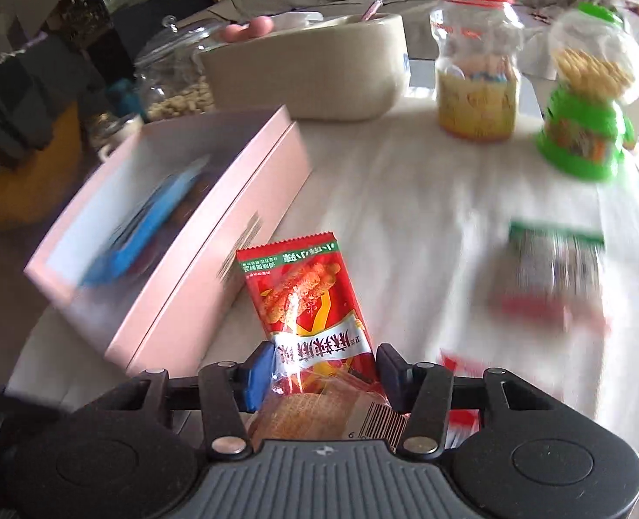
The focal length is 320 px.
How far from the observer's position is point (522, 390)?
0.069m

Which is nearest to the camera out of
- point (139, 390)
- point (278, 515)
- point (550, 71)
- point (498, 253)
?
point (278, 515)

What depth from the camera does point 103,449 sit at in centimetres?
4.4

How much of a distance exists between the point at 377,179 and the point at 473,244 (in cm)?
9.6

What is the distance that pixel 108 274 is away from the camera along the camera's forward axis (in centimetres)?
20.5

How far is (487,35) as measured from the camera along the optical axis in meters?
0.188

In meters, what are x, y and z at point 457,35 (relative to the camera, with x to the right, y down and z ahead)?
(0.113, -0.189, 0.206)

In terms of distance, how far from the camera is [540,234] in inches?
6.81

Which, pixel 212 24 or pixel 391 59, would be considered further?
pixel 212 24

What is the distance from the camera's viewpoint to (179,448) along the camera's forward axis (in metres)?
0.050

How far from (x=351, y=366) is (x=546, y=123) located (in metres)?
0.269

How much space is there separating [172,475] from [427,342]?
151mm

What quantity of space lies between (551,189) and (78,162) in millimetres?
1986

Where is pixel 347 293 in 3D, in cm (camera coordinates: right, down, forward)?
(1.3, 1.5, 14.7)

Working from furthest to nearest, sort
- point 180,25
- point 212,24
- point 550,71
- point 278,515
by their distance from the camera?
point 180,25
point 550,71
point 212,24
point 278,515

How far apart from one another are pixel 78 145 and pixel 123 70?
622 millimetres

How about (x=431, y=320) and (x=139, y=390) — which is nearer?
(x=139, y=390)

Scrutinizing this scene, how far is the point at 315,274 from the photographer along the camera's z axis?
150 millimetres

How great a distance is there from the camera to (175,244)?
0.533 feet

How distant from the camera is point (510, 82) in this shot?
0.213m

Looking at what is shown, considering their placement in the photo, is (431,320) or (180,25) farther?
(180,25)

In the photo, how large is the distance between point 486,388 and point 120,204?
36.4cm

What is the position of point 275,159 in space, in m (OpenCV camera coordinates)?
(-0.032, -0.072, 0.224)
